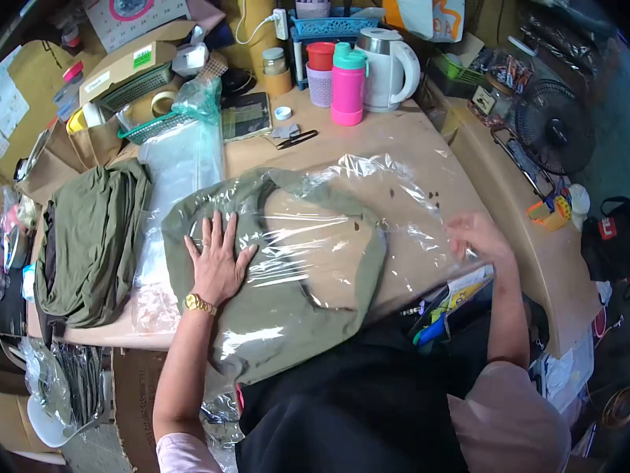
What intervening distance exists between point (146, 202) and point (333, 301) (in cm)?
44.2

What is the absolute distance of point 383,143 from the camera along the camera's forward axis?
503mm

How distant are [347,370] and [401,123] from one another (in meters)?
0.57

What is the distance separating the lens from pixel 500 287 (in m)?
0.30

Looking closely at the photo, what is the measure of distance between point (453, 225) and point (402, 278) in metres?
0.13

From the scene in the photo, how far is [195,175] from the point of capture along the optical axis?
0.48 metres

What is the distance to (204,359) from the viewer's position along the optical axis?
0.31 m

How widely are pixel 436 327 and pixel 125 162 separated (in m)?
0.83

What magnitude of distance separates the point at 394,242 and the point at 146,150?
680 millimetres

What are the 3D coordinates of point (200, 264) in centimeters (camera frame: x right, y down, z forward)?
(-19.0, 4.6, 37.0)

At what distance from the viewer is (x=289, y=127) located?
0.53 m

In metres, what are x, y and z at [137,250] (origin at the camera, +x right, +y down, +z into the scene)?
(-0.355, 0.027, 0.389)

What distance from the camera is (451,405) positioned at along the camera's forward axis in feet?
0.65

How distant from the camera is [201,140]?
1.706 ft

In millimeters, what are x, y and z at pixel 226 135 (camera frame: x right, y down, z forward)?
(-214, -248, 527)

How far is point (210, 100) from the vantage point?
48.3cm

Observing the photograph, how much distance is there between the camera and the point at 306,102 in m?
0.60
